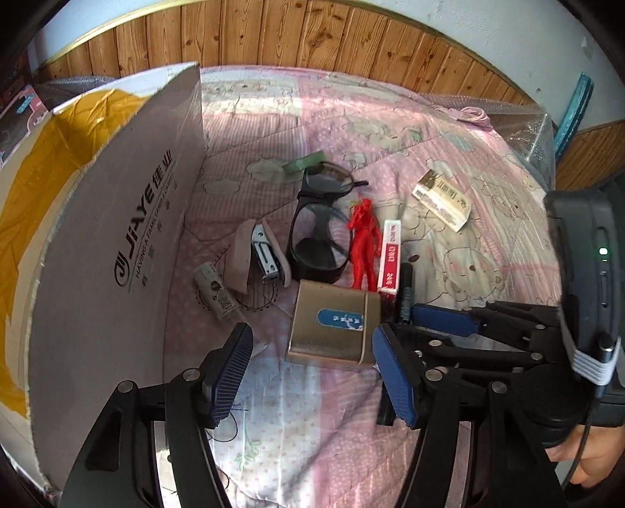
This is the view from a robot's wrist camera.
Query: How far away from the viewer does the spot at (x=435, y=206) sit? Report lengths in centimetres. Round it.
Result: 25 centimetres
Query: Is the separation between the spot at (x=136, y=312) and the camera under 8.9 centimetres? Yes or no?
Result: No
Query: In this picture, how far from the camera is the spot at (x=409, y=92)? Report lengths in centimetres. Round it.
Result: 48 centimetres
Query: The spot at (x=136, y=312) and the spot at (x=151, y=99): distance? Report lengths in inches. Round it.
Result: 5 inches
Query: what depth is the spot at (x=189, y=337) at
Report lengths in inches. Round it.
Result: 6 inches
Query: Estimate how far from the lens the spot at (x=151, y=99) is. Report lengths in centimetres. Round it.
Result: 10 centimetres
